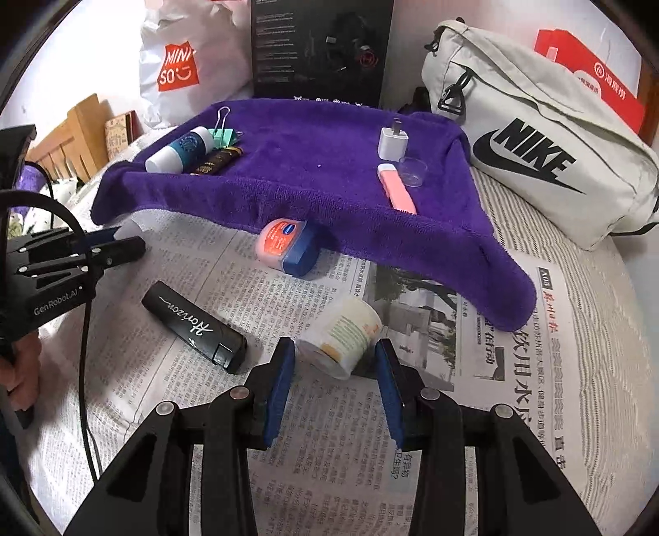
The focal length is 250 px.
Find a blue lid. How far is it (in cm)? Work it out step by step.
Position in the image: (303, 254)
Endpoints: (290, 274), (320, 226)
Size in pixels = √((320 − 290)² + (274 − 226)²) = 57 px
Actual size ≈ 3.4 cm
Depth = focal length × actual size ÷ size in pixels = 250 × 3.4 ÷ 57 = 14.9 cm
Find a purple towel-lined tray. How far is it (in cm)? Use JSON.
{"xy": [309, 161], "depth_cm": 22.8}
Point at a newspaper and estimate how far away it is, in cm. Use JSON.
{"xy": [335, 473], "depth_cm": 8.9}
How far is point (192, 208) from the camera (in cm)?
17.3
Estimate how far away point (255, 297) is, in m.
0.144
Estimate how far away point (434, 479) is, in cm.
4.3
